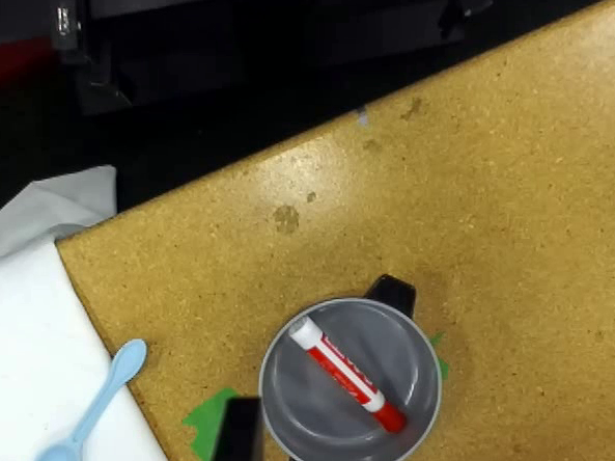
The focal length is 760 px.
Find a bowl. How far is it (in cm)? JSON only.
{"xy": [324, 419], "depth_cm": 57.5}
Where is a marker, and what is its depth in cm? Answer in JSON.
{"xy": [347, 375], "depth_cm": 52.4}
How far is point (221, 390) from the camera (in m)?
0.571
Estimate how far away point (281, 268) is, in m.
0.557
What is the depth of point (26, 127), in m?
1.262
